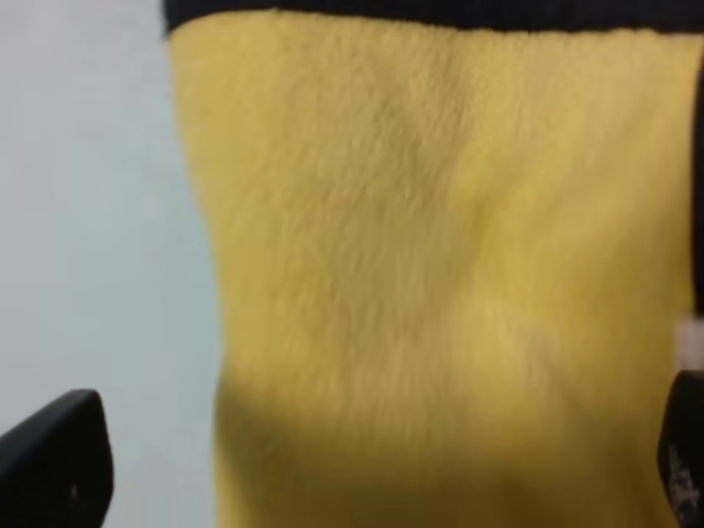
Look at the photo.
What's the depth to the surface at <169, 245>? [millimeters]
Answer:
205
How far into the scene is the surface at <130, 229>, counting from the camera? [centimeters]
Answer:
20.5
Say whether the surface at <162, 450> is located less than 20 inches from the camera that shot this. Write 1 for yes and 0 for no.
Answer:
1
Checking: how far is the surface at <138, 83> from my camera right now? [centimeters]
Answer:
19.7
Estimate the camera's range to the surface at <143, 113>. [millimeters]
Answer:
198
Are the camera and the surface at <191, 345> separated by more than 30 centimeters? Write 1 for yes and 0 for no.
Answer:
0
